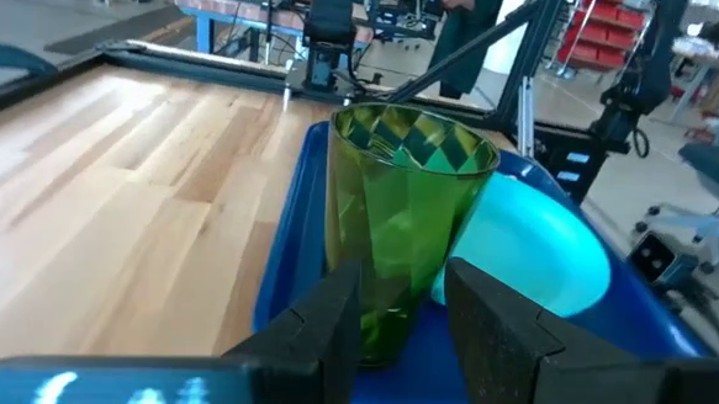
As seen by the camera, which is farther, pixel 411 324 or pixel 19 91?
pixel 19 91

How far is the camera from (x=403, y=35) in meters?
1.81

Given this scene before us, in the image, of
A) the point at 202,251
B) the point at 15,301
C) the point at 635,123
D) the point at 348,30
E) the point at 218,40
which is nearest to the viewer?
the point at 15,301

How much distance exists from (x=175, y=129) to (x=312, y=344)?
538 millimetres

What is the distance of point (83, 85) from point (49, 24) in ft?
13.90

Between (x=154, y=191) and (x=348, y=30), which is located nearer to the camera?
(x=154, y=191)

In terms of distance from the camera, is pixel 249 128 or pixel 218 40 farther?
pixel 218 40

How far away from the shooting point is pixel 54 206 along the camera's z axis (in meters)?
0.36

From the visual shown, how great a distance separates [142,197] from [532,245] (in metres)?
0.41

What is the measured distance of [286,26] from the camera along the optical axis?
1646 mm

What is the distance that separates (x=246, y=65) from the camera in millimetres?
774

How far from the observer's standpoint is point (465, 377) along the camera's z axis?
89 millimetres

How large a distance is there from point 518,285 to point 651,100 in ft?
2.04

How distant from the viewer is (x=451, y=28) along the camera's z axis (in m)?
2.00

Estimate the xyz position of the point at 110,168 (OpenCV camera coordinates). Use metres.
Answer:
(-0.263, -0.036, 0.427)

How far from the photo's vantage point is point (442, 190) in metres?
0.18

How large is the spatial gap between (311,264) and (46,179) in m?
0.27

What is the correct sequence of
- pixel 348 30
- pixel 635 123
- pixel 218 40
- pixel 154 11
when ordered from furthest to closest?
pixel 154 11 → pixel 218 40 → pixel 635 123 → pixel 348 30

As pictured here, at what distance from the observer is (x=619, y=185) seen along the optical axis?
10.315ft

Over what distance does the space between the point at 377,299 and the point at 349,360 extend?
152mm

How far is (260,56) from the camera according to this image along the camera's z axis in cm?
204.2

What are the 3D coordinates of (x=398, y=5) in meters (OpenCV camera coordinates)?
(0.209, -1.034, 2.099)

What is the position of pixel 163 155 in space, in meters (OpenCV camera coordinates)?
(-0.228, -0.054, 0.470)
